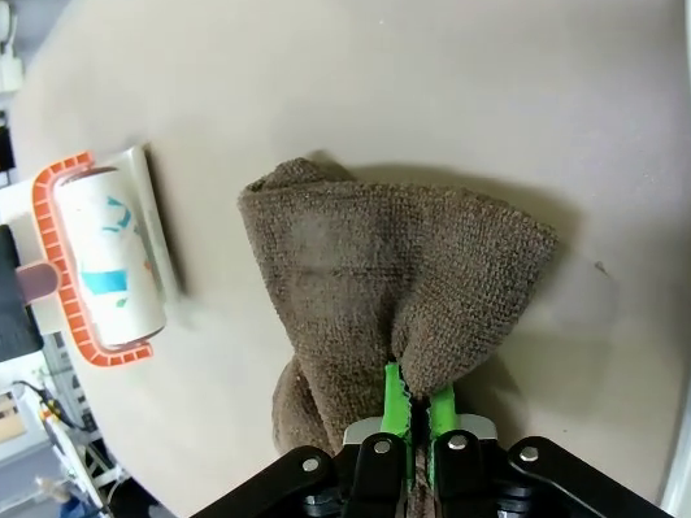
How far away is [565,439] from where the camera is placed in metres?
0.15

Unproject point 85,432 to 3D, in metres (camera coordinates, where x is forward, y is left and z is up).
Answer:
(1.868, 1.198, -0.814)

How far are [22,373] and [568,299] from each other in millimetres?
2040

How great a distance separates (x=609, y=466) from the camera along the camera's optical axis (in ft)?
0.46

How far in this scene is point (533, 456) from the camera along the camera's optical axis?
91 mm

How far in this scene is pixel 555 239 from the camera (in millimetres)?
127

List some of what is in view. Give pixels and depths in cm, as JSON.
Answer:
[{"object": "cloth", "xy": [396, 266], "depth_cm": 14.7}]

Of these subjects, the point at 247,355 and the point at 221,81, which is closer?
the point at 221,81

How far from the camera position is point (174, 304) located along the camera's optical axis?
0.31 m

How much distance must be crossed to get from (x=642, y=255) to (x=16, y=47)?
14.476 feet

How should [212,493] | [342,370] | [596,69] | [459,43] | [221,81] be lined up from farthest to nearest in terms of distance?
[212,493] → [221,81] → [342,370] → [459,43] → [596,69]

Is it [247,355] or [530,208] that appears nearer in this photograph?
[530,208]

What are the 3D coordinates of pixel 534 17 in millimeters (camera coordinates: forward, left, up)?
(118, -55, 69)

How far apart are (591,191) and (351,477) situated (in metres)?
0.10

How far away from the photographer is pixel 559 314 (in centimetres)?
14.1

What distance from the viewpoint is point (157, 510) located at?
2.10m

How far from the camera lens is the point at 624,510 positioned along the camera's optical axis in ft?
0.23

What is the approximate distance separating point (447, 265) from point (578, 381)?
0.06 metres
